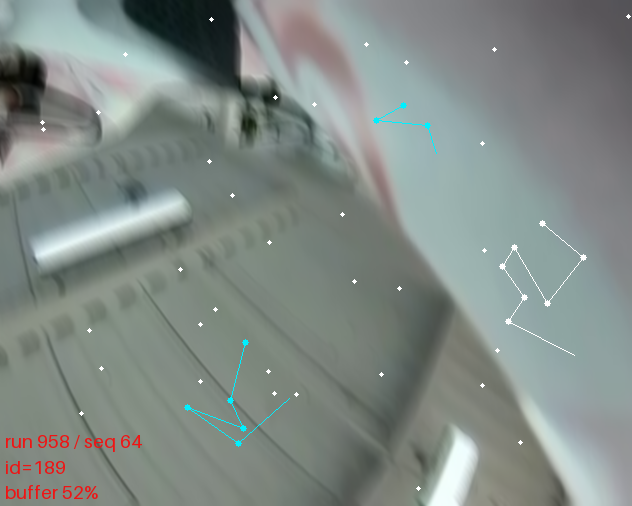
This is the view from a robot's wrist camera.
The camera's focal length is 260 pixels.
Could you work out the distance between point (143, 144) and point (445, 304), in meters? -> 3.91 metres.
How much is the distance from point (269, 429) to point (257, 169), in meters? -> 2.74 metres.
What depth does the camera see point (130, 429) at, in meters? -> 1.07 metres.
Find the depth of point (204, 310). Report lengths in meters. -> 1.74 metres.
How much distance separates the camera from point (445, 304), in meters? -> 2.52 metres.
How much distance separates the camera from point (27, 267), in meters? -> 1.29 metres.
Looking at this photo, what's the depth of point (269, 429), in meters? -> 1.37 metres.
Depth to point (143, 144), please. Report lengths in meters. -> 2.74 metres.
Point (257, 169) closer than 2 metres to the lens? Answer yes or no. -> No.
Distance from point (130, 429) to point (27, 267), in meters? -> 1.46 metres.
